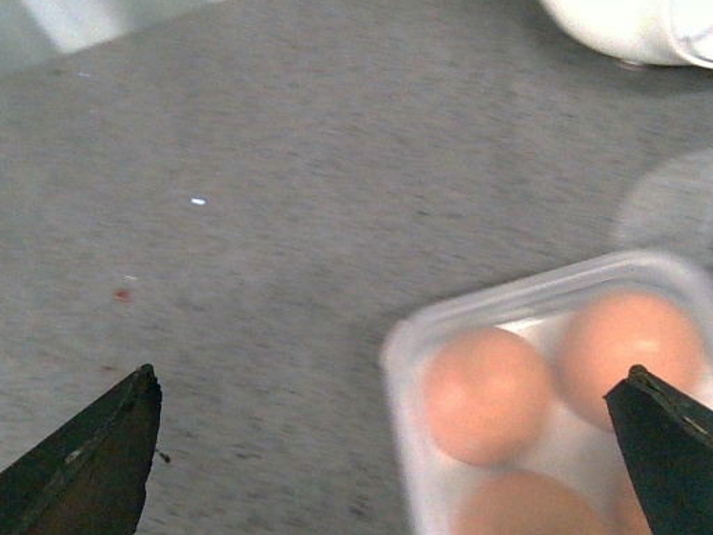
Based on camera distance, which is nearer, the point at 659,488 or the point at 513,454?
the point at 659,488

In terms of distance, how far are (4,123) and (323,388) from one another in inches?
13.61

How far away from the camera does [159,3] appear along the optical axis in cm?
45.5

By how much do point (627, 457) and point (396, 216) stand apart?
18.8cm

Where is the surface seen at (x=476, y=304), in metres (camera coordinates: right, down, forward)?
(0.050, 0.015, 0.235)

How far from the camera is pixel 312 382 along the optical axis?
0.234 m

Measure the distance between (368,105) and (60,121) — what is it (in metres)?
0.230

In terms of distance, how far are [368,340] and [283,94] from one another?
188 mm

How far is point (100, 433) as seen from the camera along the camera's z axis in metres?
0.077

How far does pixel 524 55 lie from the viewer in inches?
12.76

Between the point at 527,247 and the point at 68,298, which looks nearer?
the point at 527,247

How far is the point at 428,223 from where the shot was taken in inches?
10.60

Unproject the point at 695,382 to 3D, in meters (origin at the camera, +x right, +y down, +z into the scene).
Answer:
(0.121, 0.041, 0.202)

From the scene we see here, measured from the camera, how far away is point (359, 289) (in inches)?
10.06

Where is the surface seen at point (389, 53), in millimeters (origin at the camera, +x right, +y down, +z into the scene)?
(21, -135, 352)

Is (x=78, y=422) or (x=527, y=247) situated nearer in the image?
(x=78, y=422)

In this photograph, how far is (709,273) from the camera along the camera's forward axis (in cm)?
22.9

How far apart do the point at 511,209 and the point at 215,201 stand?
0.522ft

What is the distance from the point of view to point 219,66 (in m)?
0.386

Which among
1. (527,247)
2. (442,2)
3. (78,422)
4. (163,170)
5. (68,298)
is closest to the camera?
(78,422)

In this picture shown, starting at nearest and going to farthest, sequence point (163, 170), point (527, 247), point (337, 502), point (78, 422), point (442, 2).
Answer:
1. point (78, 422)
2. point (337, 502)
3. point (527, 247)
4. point (163, 170)
5. point (442, 2)

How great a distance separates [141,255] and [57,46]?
27.3 centimetres

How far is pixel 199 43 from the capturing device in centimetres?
40.8
